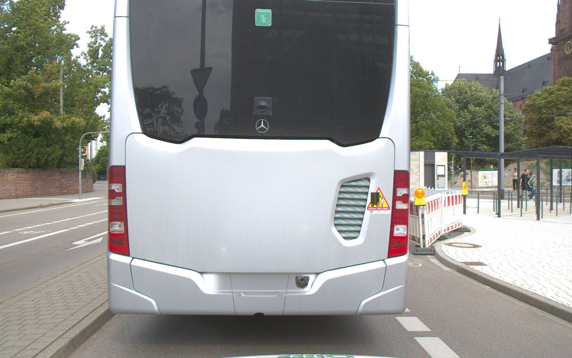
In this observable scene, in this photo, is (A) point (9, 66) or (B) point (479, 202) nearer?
(B) point (479, 202)

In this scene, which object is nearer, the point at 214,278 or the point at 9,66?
the point at 214,278

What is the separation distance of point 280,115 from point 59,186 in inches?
1788

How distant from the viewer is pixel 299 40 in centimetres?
377

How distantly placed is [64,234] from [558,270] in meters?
12.6

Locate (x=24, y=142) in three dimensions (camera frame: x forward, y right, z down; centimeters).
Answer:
(3973, -2200, -267)

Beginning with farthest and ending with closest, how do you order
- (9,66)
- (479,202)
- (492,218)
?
(9,66)
(479,202)
(492,218)

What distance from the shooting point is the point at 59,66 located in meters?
41.5

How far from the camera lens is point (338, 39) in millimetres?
3815

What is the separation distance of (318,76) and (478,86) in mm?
80524

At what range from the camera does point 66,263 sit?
8.73 metres

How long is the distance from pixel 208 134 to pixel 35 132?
4269 centimetres

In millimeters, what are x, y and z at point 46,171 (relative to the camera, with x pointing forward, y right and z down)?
(42132, -21340, -374)

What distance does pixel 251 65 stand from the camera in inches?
148

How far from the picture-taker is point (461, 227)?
1358 cm

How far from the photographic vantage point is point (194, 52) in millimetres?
3841

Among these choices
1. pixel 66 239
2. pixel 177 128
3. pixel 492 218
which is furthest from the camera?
pixel 492 218

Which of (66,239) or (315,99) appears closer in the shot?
(315,99)

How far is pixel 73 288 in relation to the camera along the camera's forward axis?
616cm

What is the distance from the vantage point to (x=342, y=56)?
12.9 ft

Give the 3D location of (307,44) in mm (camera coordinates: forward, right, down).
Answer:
(3779, 133, -983)

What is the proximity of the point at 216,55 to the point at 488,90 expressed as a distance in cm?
8225

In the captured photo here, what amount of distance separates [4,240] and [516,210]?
62.8 ft
